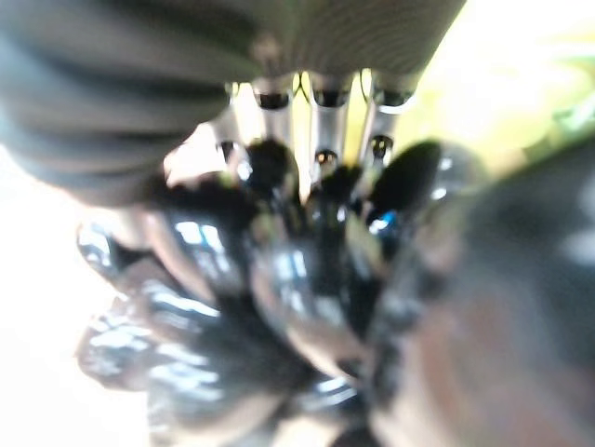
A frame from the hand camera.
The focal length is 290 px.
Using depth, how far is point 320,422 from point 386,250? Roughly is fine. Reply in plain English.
I'd say 0.04 m.

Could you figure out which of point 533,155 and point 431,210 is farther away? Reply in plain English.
My answer is point 533,155.

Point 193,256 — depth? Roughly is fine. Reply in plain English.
0.07 m.

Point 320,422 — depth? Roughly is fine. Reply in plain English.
Its depth is about 0.07 m.

